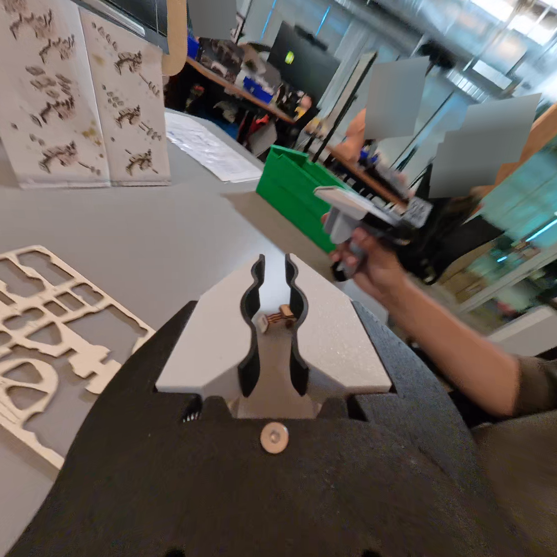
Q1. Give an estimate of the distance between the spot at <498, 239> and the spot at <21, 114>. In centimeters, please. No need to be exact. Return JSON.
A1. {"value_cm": 658}

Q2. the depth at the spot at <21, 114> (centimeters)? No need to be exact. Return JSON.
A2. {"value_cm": 22}

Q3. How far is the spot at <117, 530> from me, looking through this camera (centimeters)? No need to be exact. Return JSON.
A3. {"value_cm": 4}

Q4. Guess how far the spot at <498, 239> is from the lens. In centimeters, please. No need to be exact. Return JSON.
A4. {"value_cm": 476}

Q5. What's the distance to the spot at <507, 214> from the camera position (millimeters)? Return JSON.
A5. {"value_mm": 4957}

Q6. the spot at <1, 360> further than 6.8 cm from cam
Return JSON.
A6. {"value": true}

